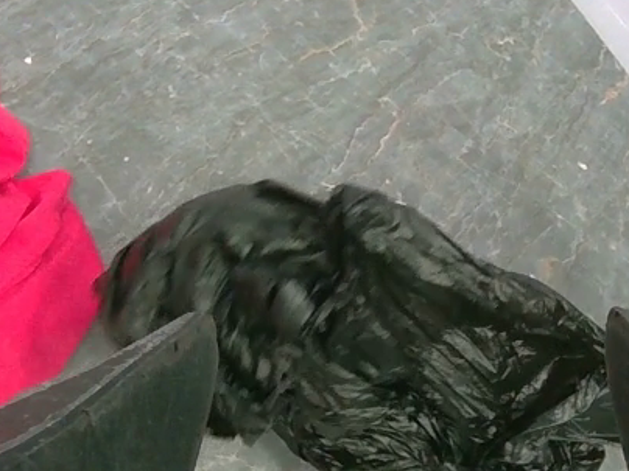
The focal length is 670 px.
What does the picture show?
A crumpled black plastic bag lies between gripper fingers on a grey marbled surface, with bright pink fabric to the left.

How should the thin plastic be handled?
Grip a fold gently, avoid tearing

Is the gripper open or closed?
Open

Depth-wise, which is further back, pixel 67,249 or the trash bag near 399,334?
My answer is pixel 67,249.

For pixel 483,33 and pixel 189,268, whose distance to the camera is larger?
Pixel 483,33 lies farther out.

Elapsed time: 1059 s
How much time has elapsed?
1059 s

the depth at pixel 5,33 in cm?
The camera is 49.8cm from pixel 5,33.

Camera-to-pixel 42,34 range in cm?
The camera is 50.6cm from pixel 42,34.

